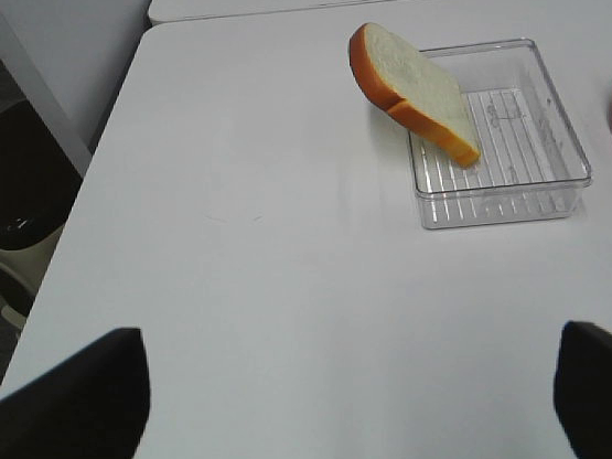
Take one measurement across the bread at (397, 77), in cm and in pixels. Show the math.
True size ≈ 14.1 cm
Opposite edges: (349, 42), (478, 138)
Apparent size = √((478 - 349)² + (138 - 42)²) = 161 px
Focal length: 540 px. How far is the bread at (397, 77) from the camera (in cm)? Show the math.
Depth = focal length · true size / apparent size = 540 · 14.1 / 161 = 47.3 cm
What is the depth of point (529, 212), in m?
0.438
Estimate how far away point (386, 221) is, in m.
0.458
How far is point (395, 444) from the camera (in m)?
0.339
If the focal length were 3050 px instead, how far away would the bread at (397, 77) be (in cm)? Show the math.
Depth = focal length · true size / apparent size = 3050 · 14.1 / 161 = 267.1 cm
